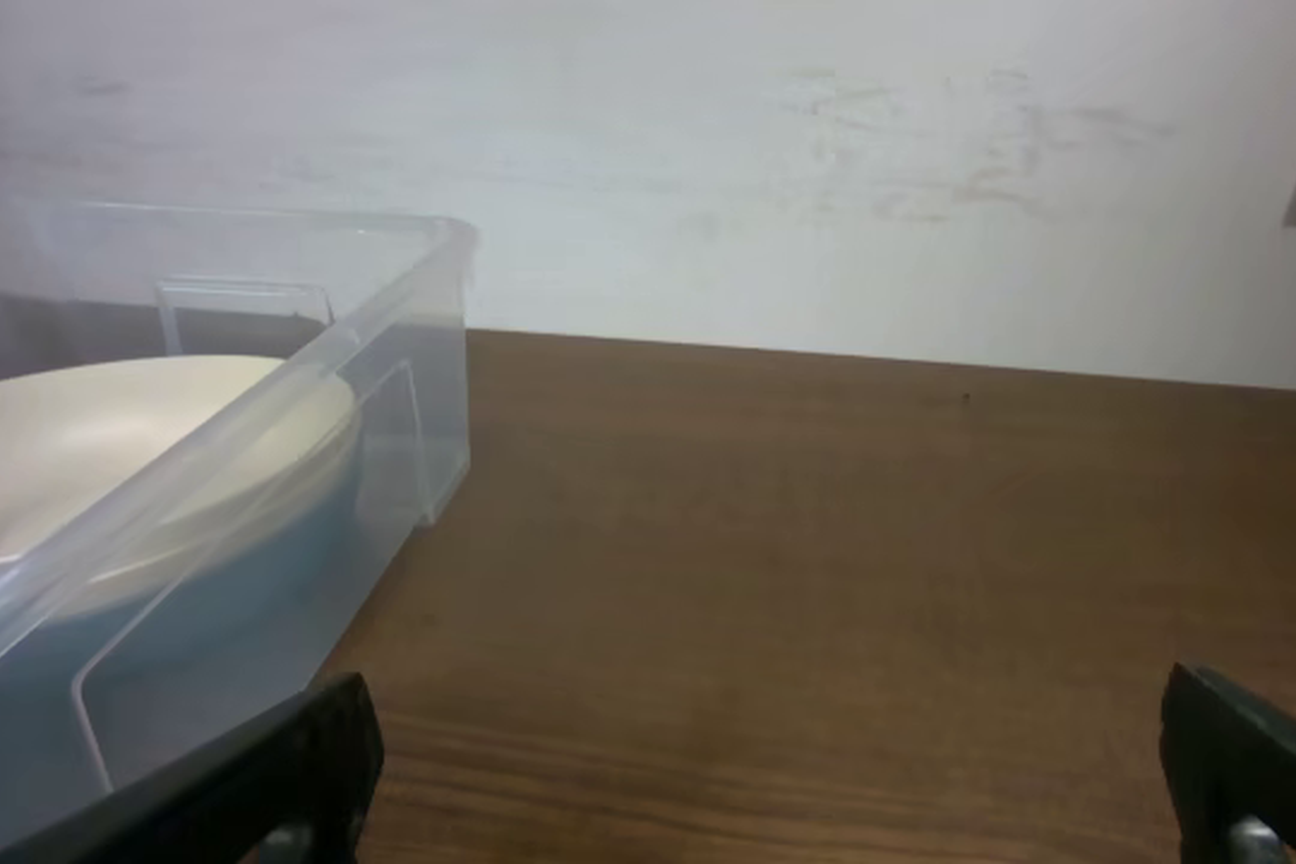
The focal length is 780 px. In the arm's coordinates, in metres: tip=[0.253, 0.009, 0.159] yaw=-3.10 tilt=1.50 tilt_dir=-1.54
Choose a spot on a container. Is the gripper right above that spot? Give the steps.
Container: pixel (178, 586)
Spot straight below the gripper: below the image
Offset right in the image ≈ -0.164 m
Offset up in the image ≈ 0.108 m
Image right, in the arm's axes = (cos(yaw), sin(yaw)) = (cos(-3.10), sin(-3.10)) = (-0.999, -0.042)
Image up, in the arm's axes = (-sin(yaw), cos(yaw)) = (0.042, -0.999)
Move = offset right * image right + offset up * image up = -0.164 * (-0.999, -0.042) + 0.108 * (0.042, -0.999) = (0.168, -0.101) m
Target = tip + move = (0.253, 0.009) + (0.168, -0.101) = (0.421, -0.092) m
Length of the move = sqrt(0.168^2 + (-0.101)^2) = 0.196 m
Lined up (within 0.02 m)? 0.196 >= 0.02, so no
